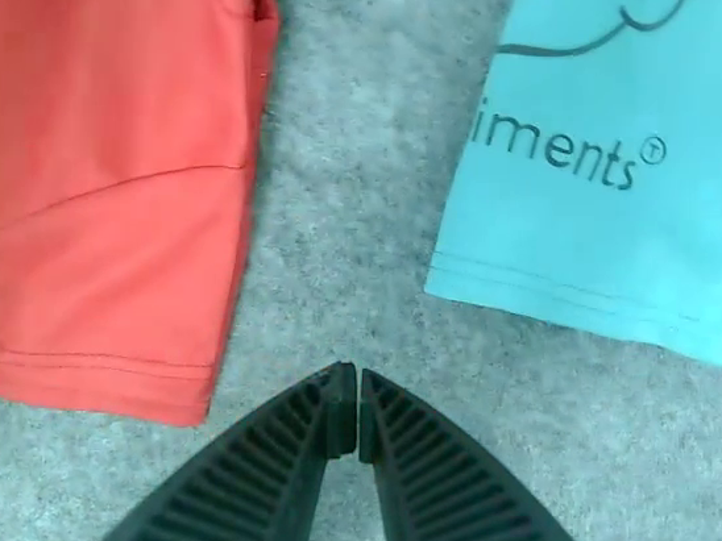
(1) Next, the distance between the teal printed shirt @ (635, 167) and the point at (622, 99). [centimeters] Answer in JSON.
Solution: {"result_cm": 2.7}
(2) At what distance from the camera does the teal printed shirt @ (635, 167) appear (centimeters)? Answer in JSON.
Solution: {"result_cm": 23.3}
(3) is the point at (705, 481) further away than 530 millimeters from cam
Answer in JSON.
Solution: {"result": false}
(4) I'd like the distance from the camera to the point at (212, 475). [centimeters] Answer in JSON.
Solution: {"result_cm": 9.6}
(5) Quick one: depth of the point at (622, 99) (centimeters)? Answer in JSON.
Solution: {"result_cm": 22.9}
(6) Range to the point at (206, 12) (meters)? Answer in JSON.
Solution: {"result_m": 0.218}
